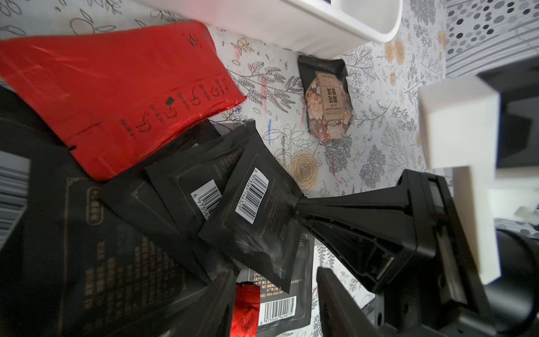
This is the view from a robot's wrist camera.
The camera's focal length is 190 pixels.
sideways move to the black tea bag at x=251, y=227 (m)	0.014 left
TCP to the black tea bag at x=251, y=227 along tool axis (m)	0.034
